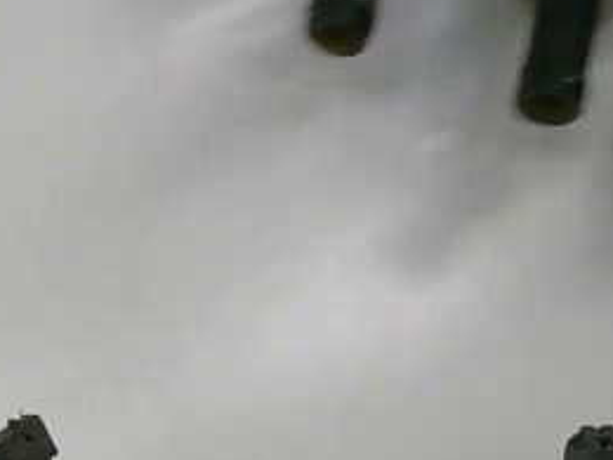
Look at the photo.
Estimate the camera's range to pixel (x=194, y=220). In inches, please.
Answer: That's 15 in.
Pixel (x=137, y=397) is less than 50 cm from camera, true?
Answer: Yes
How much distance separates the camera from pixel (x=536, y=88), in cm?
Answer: Looks like 38 cm.
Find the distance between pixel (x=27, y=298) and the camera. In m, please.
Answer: I'd estimate 0.37 m.
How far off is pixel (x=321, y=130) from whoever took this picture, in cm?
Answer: The camera is 42 cm from pixel (x=321, y=130).
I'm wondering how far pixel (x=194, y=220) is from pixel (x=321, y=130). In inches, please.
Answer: Around 3 in.
